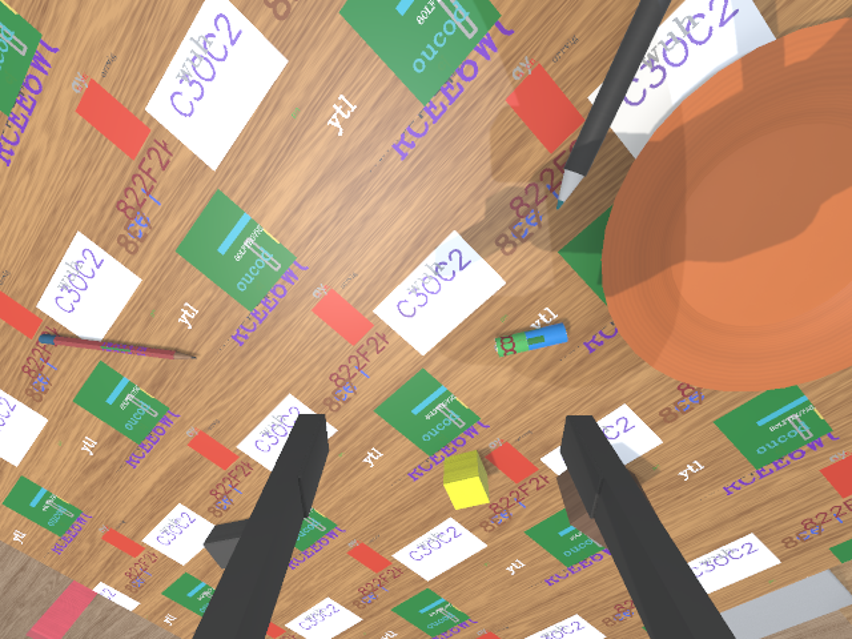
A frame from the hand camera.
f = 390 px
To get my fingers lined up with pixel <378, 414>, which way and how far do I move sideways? Left: 0.047 m.
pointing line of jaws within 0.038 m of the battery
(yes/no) No.
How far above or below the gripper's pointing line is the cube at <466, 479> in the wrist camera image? Down: 0.137 m.
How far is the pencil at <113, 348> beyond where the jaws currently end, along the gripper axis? 0.153 m.
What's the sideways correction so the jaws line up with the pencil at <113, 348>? Left: 0.259 m.
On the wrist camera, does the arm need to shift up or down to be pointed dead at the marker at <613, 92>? Up.
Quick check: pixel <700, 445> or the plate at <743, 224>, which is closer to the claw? The plate.
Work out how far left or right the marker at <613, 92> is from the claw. Right: 0.095 m.
